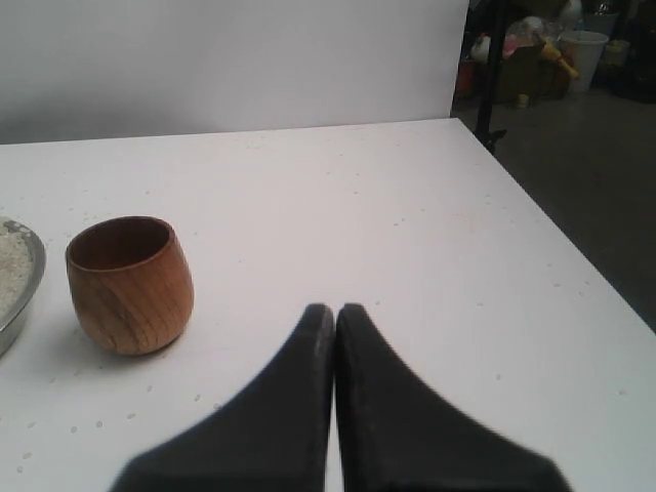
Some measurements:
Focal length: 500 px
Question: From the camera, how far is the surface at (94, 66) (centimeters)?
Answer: 65.3 cm

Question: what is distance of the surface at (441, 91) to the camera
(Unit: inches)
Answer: 28.0 in

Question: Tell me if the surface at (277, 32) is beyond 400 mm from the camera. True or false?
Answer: True

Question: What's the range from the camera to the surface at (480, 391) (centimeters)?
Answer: 32.4 cm

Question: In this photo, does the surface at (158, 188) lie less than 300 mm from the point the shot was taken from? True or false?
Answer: False

